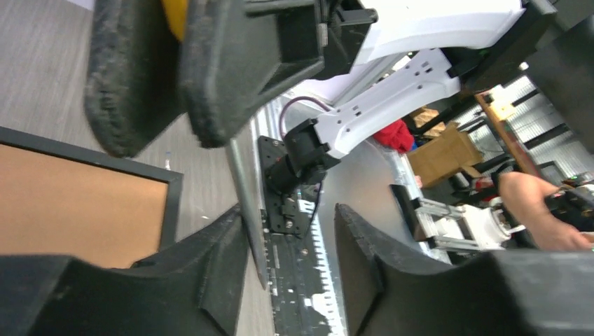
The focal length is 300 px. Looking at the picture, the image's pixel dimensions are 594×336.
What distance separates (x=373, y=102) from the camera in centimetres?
42.1

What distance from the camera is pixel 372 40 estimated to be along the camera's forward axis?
9.81 inches

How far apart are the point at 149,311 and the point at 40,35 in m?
0.541

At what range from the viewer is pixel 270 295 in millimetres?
441

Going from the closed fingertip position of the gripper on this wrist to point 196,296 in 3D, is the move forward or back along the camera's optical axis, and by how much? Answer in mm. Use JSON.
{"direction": "back", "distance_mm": 78}

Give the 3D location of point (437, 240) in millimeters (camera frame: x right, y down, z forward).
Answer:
(370, 185, 792)

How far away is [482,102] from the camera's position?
258.3cm

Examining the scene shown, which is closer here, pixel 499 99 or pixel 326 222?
pixel 326 222

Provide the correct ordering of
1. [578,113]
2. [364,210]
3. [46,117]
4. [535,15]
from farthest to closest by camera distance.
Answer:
1. [578,113]
2. [364,210]
3. [46,117]
4. [535,15]

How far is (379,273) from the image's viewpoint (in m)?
0.073

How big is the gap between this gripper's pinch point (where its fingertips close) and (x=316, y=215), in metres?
0.444

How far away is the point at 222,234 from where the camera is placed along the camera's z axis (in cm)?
9.7

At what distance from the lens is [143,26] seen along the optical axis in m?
0.069

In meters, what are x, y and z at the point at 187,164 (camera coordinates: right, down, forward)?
(-0.168, -0.008, 0.464)

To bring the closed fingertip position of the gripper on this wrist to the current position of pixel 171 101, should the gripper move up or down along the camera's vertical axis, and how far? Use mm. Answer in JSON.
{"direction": "up", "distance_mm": 37}

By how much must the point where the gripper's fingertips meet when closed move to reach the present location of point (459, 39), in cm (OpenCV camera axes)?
(16.9, -15.2, 15.8)

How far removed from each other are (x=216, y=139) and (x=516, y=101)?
11.961 feet

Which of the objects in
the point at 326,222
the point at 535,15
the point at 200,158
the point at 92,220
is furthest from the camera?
the point at 326,222

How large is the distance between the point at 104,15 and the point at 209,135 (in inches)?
1.32

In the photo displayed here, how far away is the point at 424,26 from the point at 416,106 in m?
0.158

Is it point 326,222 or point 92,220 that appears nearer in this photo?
point 92,220

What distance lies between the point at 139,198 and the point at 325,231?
332 millimetres

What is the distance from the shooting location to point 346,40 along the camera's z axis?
235 mm

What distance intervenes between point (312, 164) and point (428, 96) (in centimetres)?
18.6

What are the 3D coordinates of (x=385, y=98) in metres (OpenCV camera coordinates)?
(0.121, -0.098, 0.412)

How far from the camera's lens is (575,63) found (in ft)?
8.675

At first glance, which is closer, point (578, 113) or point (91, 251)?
point (91, 251)
